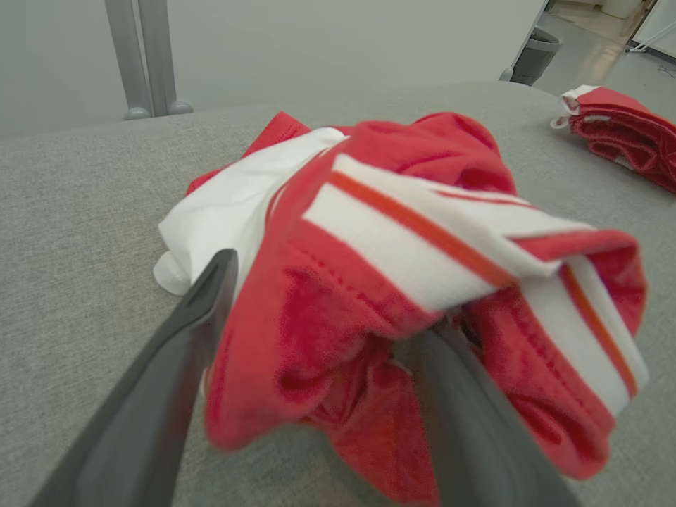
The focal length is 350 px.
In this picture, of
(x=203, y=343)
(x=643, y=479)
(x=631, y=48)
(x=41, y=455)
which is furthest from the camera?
(x=631, y=48)

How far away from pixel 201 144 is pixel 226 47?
378mm

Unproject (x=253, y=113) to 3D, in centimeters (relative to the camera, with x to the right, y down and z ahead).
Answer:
(-7.7, -12.8, 30.1)

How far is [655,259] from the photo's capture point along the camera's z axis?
0.874 ft

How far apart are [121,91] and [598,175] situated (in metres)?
0.60

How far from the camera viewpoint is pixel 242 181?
0.501ft

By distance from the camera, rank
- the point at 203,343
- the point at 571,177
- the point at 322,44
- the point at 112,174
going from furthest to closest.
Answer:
the point at 322,44 > the point at 571,177 > the point at 112,174 > the point at 203,343

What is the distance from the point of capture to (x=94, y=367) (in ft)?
0.41

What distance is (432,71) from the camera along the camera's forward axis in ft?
2.71

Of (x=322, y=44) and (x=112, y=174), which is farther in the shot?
(x=322, y=44)

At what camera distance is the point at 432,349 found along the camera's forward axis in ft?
0.25

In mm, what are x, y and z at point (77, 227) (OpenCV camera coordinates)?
(-138, -14, 165)

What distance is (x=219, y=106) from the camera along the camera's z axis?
1.905 ft

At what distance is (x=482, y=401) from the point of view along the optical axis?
0.219ft

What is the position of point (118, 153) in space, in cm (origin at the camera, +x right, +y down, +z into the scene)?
(-15.3, -7.0, 22.0)

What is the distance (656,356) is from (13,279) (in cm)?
33.5

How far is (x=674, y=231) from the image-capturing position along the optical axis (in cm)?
30.5

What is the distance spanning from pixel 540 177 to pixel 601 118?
118 millimetres

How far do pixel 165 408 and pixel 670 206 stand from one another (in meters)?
0.44

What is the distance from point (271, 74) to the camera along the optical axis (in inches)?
23.53

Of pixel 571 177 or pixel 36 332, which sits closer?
pixel 36 332

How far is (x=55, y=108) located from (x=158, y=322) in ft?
1.61
